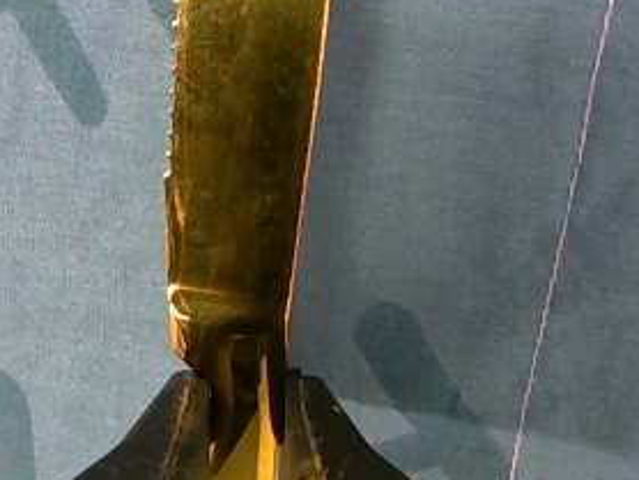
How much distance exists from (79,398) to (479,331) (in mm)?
79

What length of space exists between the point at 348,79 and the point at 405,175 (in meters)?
0.02

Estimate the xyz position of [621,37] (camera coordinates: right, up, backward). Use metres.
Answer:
(0.039, 0.026, -0.121)

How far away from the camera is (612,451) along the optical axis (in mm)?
148

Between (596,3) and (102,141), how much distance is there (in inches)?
3.04

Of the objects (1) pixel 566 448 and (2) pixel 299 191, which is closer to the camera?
(2) pixel 299 191

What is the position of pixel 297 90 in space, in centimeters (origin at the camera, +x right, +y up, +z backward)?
(-0.3, 1.9, -11.6)

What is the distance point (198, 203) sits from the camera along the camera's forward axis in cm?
12.3

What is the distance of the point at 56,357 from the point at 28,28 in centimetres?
6.3

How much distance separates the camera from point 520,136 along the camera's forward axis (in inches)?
5.10

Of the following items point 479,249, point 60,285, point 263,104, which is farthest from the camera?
point 60,285

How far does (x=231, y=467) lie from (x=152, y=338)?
3.1 cm

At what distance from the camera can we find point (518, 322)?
5.59 inches

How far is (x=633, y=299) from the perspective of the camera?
0.14m

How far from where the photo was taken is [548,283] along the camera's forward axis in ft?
0.45

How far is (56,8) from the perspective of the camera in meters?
0.14

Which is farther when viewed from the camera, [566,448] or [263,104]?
[566,448]

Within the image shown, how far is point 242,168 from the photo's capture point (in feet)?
0.40

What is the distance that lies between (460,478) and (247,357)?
4.8 cm

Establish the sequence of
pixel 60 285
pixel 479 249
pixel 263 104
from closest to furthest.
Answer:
pixel 263 104 → pixel 479 249 → pixel 60 285

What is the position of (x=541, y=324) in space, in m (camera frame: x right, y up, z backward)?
(0.034, -0.013, -0.141)

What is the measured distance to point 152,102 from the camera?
14.2cm

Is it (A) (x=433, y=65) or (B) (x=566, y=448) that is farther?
(B) (x=566, y=448)
